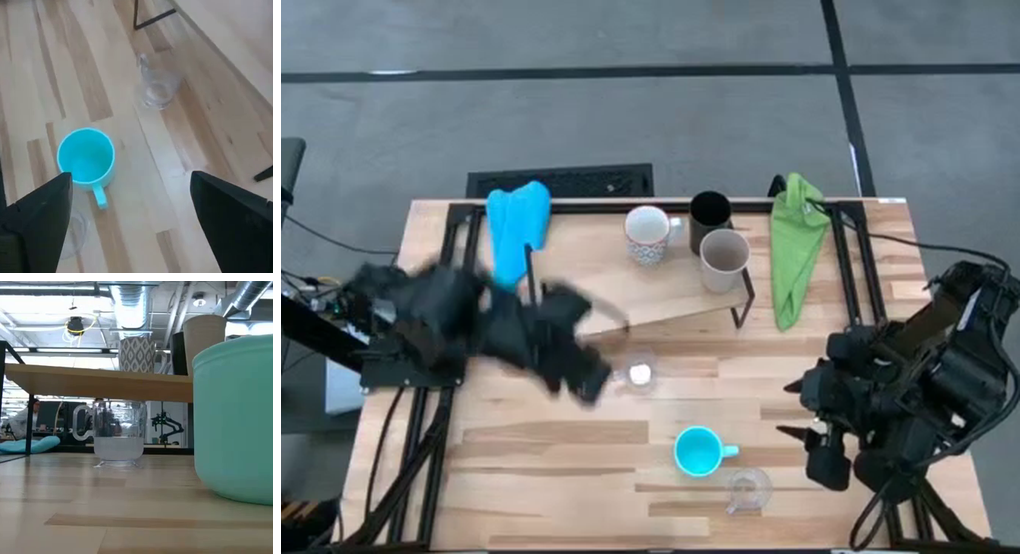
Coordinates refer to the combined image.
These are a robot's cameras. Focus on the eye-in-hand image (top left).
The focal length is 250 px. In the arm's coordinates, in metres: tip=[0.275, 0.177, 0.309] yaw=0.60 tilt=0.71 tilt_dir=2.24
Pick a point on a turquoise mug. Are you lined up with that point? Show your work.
Turquoise mug: at (86, 158)
Spot straight below the gripper: (124, 215)
Gap right in the picture ≈ -0.066 m
Gap up in the picture ≈ 0.091 m
Picture right, in the arm's axes = (cos(yaw), sin(yaw)) = (cos(0.60), sin(0.60)) = (0.825, 0.565)
Picture up, in the arm's axes = (-sin(yaw), cos(yaw)) = (-0.565, 0.825)
Move = gap right · picture right + gap up · picture up = -0.066 · (0.825, 0.565) + 0.091 · (-0.565, 0.825) = (-0.106, 0.038) m
Goal = tip + move = (0.275, 0.177) + (-0.106, 0.038) = (0.169, 0.215) m
Distance to move = √((-0.106)² + 0.038²) = 0.113 m
Lined up (within 0.02 m)? 0.113 ≥ 0.02, so no
